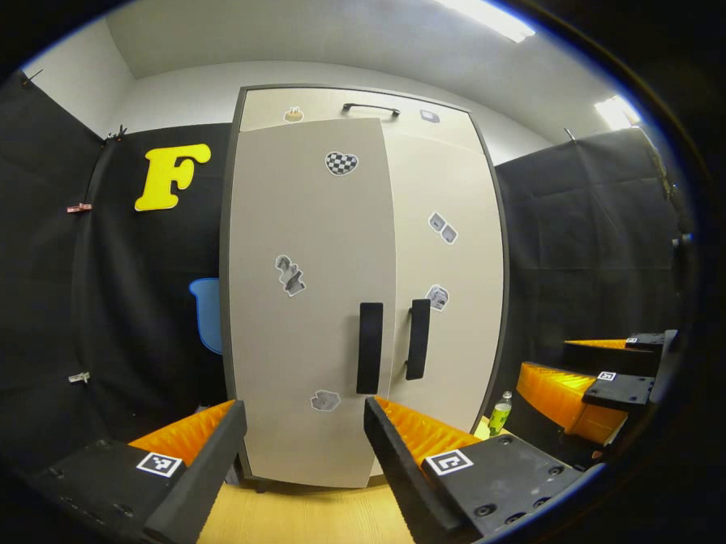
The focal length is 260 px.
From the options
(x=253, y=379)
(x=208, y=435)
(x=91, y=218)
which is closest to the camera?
(x=208, y=435)

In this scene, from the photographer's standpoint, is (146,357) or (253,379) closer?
(253,379)

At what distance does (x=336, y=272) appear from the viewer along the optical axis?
37.9cm

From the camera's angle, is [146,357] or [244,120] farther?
[146,357]

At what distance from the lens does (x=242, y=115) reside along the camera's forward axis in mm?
386

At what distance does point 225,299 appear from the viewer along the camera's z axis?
377 mm

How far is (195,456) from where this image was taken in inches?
2.41

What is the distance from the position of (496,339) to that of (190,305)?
3.113 ft

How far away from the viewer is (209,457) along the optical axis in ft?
0.212

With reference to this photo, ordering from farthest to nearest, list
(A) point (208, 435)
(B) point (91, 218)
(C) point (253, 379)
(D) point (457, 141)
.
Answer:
1. (B) point (91, 218)
2. (D) point (457, 141)
3. (C) point (253, 379)
4. (A) point (208, 435)

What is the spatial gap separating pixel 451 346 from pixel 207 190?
37.96 inches

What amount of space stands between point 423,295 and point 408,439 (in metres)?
0.337

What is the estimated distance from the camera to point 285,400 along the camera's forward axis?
378mm

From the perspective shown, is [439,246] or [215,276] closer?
[439,246]

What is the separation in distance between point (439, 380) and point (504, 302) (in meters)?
0.198

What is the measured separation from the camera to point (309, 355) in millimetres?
380

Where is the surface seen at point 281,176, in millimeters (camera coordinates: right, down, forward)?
(-122, -176, 374)

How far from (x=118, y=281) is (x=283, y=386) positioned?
801mm

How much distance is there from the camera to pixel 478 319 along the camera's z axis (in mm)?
434

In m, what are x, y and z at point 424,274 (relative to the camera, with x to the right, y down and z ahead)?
(0.102, 0.004, 0.420)

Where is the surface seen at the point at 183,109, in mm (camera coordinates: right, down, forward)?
(-732, -866, 728)

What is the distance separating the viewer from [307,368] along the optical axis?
380 millimetres

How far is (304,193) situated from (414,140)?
0.250 meters
